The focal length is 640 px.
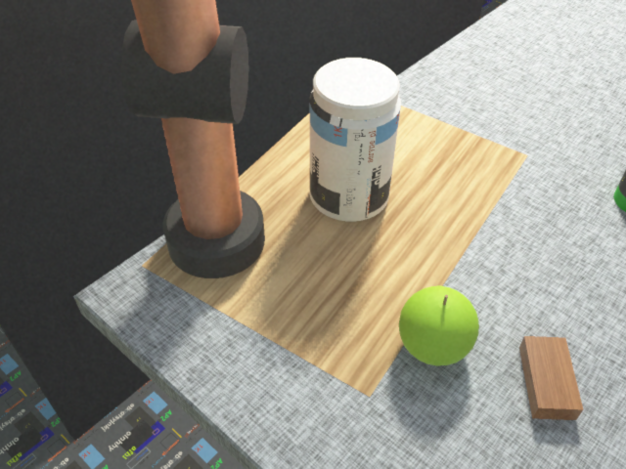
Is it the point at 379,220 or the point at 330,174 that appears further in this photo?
the point at 379,220

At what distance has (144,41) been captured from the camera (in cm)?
41.2

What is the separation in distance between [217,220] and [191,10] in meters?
0.19

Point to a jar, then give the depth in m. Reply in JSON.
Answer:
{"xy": [352, 138], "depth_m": 0.523}

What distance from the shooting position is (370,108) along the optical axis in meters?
0.51

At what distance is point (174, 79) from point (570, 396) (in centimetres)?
36.1

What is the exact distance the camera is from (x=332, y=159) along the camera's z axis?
1.797 feet

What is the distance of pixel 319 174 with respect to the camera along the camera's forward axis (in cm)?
57.3

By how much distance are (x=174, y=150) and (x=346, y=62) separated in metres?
0.17

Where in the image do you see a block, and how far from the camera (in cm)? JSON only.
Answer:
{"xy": [550, 378], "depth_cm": 47.4}

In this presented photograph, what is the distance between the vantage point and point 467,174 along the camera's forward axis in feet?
2.14

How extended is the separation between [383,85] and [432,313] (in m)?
0.19

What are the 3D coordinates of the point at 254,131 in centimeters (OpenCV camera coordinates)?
(-11.0, -19.6, 121.7)

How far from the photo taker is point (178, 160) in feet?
1.59

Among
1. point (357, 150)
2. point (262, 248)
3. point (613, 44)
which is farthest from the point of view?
point (613, 44)

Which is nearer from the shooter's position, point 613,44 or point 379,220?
point 379,220

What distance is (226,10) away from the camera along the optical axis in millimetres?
1004

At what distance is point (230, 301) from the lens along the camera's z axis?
0.54m

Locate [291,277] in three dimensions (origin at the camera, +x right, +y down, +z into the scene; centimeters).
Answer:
(-1.8, 3.7, 56.1)
